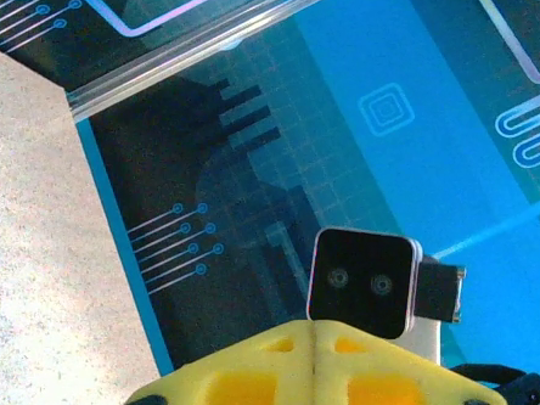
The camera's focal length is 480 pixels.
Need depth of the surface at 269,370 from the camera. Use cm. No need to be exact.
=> Around 7 cm.
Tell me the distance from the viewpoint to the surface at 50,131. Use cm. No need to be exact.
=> Around 72 cm.
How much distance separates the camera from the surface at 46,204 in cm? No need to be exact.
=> Around 63 cm.
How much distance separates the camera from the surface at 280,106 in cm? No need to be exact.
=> Around 81 cm.
